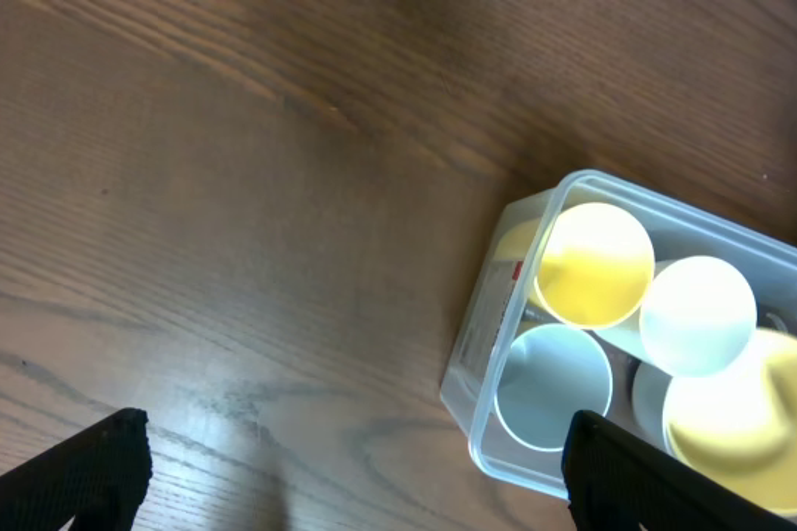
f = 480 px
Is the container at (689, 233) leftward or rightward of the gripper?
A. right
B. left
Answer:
A
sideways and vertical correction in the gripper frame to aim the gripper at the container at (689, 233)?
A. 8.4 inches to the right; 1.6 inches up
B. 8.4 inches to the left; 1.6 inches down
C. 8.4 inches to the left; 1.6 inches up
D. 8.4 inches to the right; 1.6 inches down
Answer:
D
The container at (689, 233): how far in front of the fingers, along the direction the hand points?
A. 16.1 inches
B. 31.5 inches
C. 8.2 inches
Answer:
C
